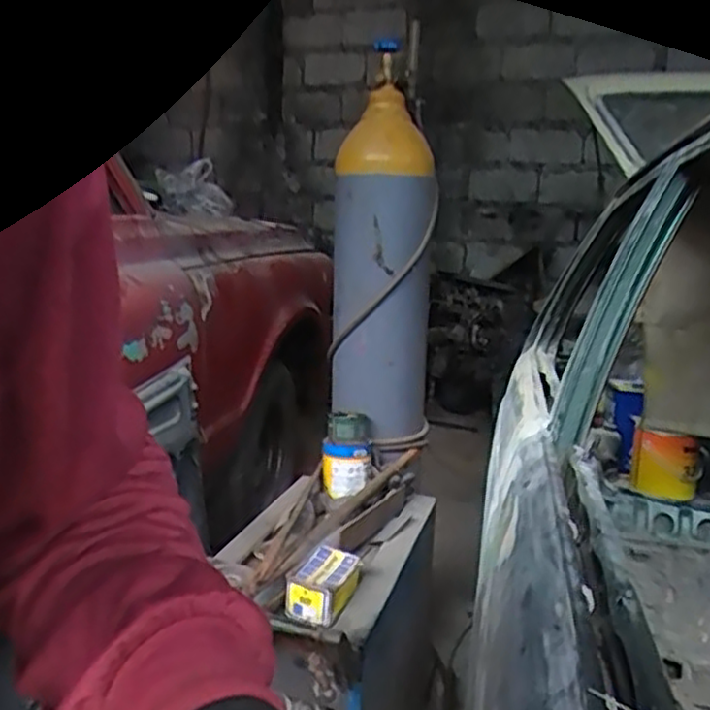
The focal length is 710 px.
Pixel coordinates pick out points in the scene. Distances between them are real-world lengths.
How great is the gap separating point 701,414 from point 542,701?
0.988 meters

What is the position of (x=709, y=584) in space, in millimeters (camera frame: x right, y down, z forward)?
(787, 509, 1582)

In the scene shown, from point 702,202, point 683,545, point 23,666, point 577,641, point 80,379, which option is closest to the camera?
point 80,379

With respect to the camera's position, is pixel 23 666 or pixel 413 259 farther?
pixel 413 259

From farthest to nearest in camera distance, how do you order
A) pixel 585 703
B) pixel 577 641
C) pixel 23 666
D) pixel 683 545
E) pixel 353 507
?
pixel 683 545 → pixel 353 507 → pixel 577 641 → pixel 585 703 → pixel 23 666

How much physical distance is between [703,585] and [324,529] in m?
0.894

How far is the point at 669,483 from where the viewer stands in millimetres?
1704

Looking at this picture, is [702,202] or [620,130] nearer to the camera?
[702,202]

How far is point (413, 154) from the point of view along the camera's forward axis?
4.498 feet

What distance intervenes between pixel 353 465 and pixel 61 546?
3.774 feet

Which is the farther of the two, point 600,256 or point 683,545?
point 683,545

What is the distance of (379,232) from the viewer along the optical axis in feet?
4.712

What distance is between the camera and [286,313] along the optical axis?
7.413 feet

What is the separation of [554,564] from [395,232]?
95.6 centimetres

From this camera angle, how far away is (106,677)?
0.275 metres

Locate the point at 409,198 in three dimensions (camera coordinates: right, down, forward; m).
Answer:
(0.110, -0.314, 1.429)

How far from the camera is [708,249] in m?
1.038

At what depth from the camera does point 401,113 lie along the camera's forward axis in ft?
4.588

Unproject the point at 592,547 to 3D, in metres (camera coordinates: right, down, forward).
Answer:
(0.214, 0.174, 0.644)

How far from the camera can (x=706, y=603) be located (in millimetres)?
1556

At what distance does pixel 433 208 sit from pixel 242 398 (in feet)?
2.733

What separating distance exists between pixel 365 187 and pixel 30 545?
1185 millimetres

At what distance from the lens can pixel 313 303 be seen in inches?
98.66
